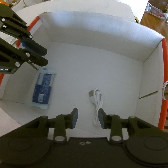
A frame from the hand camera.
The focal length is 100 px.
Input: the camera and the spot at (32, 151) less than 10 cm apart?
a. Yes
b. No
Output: a.
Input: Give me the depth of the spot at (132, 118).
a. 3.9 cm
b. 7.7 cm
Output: b.
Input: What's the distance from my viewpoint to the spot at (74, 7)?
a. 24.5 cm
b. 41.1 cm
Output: a.
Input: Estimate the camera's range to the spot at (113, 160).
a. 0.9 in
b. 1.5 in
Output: b.
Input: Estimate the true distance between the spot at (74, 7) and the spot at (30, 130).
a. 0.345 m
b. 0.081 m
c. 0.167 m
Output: a.
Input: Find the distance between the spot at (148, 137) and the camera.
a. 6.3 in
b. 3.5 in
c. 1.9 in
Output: c.
